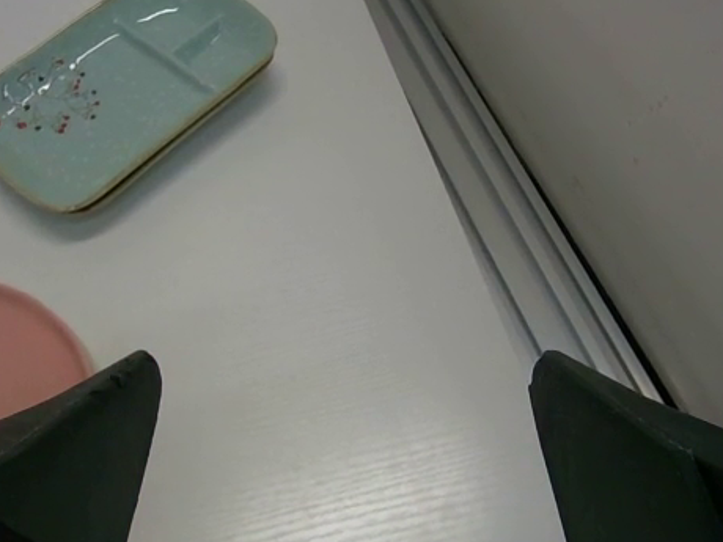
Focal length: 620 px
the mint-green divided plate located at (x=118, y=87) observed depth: 44.9 cm
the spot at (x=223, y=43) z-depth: 46.5 cm
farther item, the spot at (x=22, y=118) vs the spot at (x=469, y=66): The spot at (x=469, y=66)
